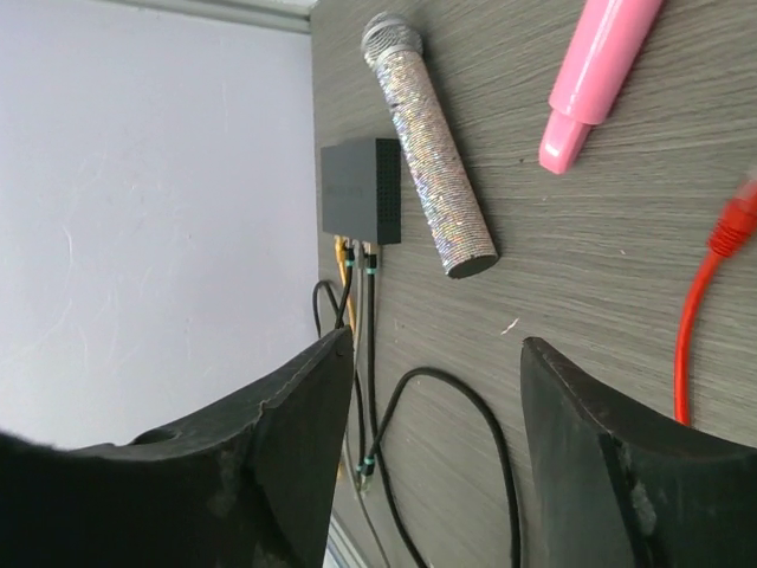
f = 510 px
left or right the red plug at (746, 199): Right
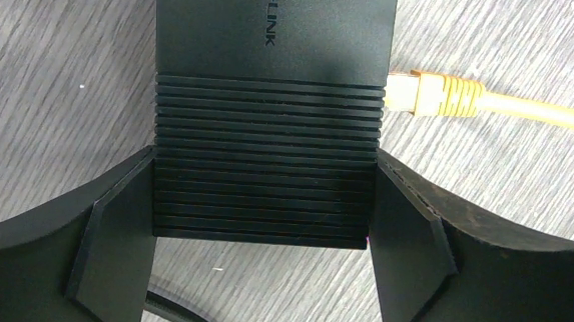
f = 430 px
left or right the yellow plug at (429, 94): Right
